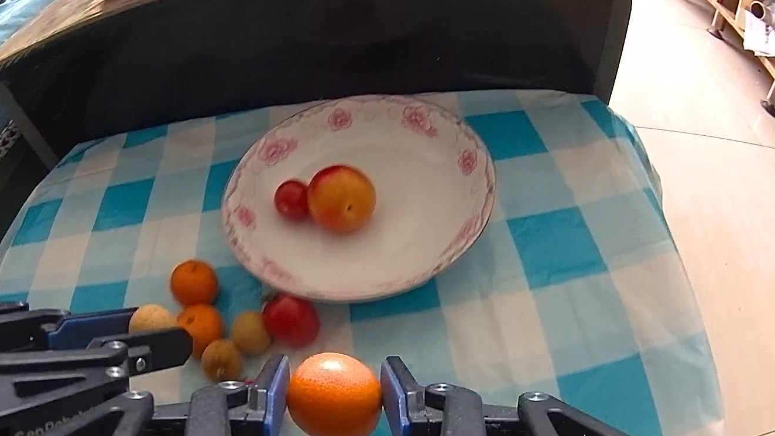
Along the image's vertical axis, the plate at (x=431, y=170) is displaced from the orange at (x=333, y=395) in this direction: up.
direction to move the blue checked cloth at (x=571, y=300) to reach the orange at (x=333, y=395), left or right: left
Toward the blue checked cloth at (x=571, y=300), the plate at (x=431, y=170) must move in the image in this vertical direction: down.
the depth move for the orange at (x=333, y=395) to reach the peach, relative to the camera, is farther
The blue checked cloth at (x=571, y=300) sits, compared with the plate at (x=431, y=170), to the right in the photo.
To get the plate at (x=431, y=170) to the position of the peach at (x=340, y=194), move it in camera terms 66 millimeters to the left, 24 millimeters down and 35 millimeters back.
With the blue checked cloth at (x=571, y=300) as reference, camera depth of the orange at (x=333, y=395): closer.
